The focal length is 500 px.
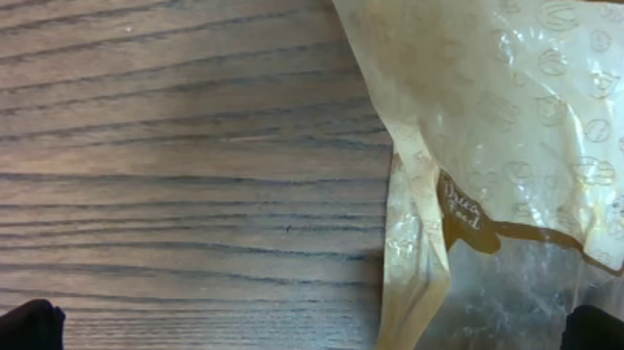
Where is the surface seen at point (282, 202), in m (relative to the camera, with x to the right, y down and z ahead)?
(-0.008, 0.008, 0.148)

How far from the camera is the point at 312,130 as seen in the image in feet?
0.460

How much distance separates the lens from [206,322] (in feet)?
0.543

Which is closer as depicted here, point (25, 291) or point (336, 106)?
point (336, 106)

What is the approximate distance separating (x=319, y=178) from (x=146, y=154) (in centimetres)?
5.1

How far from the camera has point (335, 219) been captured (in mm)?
148

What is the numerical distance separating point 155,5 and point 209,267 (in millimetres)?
79

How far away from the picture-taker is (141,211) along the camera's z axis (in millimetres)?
154

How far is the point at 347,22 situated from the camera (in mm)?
122

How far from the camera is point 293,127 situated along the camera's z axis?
0.461 ft

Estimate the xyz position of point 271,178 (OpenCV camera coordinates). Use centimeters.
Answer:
(-1.1, 0.1, 14.6)

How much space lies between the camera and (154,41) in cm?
13.7

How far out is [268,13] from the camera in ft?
0.429

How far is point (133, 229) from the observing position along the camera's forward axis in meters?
0.157

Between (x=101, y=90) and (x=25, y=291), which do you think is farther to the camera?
(x=25, y=291)

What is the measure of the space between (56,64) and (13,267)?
70 mm

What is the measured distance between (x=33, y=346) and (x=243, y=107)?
0.254ft

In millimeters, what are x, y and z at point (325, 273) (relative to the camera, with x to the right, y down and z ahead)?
(4, 30, 155)

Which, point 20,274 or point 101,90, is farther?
point 20,274

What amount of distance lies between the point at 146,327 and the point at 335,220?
7.4 centimetres
